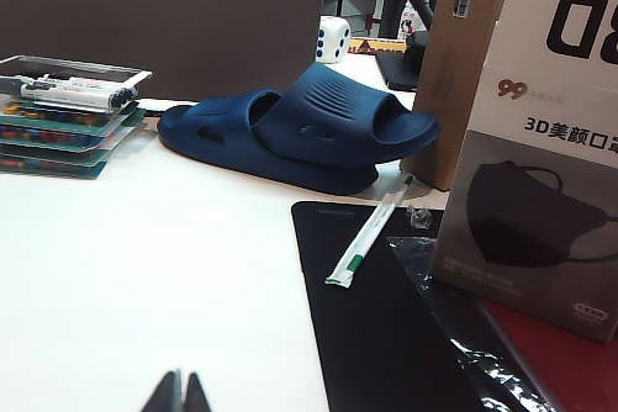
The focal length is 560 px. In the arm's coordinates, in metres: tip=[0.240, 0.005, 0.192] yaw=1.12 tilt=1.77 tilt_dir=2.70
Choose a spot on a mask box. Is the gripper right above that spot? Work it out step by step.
Mask box: pixel (548, 121)
Going straight down, the gripper lands: below the image
Gap right in the image ≈ 0.204 m
Gap up in the image ≈ 0.272 m
Image right, in the arm's axes = (cos(yaw), sin(yaw)) = (cos(1.12), sin(1.12)) = (0.436, 0.900)
Image up, in the arm's axes = (-sin(yaw), cos(yaw)) = (-0.900, 0.436)
Move = gap right × image right + gap up × image up = 0.204 × (0.436, 0.900) + 0.272 × (-0.900, 0.436) = (-0.156, 0.302) m
Target = tip + move = (0.240, 0.005) + (-0.156, 0.302) = (0.084, 0.307) m
Length of the move = √((-0.156)² + 0.302²) = 0.340 m
Lined up (within 0.02 m)? 0.340 ≥ 0.02, so no
